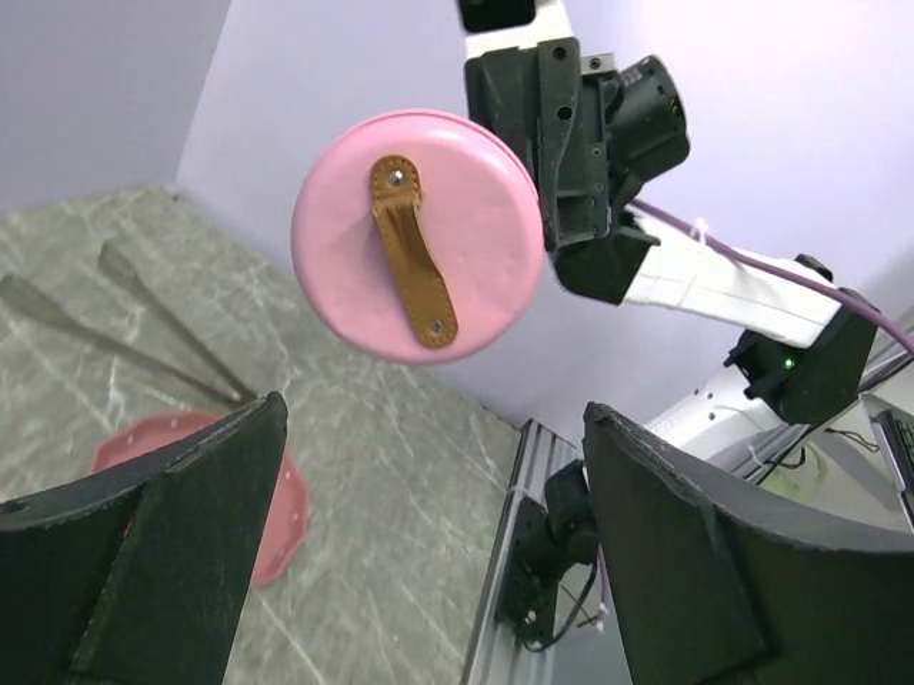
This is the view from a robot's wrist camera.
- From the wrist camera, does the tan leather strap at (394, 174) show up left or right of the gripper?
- It's left for the tan leather strap at (394, 174).
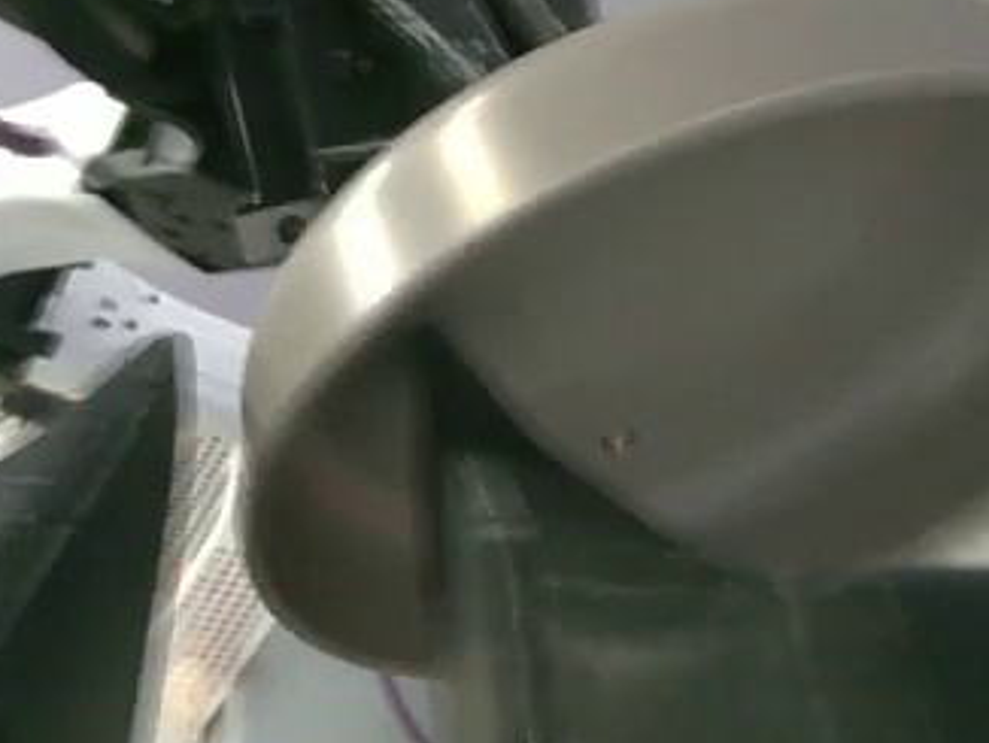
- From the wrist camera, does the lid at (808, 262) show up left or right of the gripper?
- It's right for the lid at (808, 262).
